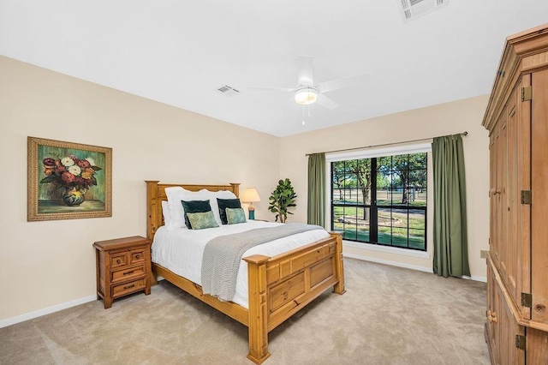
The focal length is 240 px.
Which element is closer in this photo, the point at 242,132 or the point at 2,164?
the point at 2,164

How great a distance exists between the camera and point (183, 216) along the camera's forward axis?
11.0ft

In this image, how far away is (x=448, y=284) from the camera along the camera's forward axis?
11.0 ft

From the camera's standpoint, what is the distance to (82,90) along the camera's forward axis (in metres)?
2.94

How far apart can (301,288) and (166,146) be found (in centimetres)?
288

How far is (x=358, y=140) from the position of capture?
4.67m

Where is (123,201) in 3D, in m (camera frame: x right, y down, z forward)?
(-2.06, 0.26, 3.27)

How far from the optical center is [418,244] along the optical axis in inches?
166

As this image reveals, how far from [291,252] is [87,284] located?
2.59 meters

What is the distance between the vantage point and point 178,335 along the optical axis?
2236 millimetres

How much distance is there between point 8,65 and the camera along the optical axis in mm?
2469

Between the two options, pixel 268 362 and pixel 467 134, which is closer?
pixel 268 362

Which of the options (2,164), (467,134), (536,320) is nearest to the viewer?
(536,320)

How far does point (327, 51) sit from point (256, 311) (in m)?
2.47

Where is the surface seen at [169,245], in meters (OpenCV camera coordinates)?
(-1.34, 0.80, 3.04)

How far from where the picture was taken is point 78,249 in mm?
2869

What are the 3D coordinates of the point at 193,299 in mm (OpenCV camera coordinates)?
(-994, 1451, 2965)

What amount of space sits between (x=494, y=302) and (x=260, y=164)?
4.39 m

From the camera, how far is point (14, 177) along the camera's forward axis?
2.47 meters

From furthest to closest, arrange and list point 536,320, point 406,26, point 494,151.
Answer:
1. point 406,26
2. point 494,151
3. point 536,320

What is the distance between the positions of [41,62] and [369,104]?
4.23 meters

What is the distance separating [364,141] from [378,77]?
1.79 metres

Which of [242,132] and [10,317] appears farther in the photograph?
[242,132]
